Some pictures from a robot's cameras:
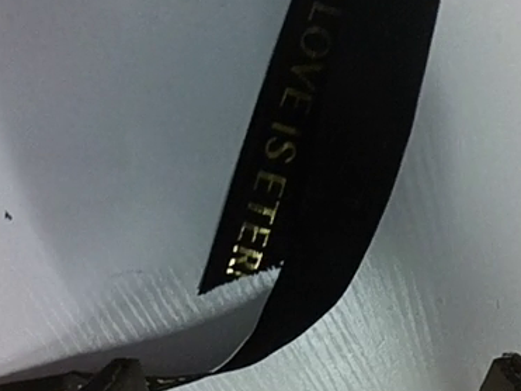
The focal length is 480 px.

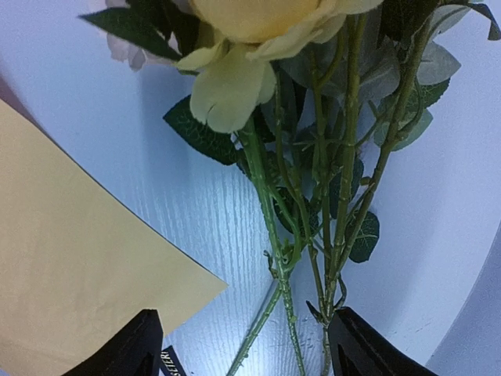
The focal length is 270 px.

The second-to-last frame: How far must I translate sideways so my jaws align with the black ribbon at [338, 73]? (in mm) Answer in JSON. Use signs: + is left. {"left_mm": -5}
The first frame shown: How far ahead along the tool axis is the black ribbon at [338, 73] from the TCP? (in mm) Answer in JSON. {"result_mm": 77}
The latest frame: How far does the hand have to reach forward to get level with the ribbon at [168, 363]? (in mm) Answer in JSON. {"result_mm": 58}
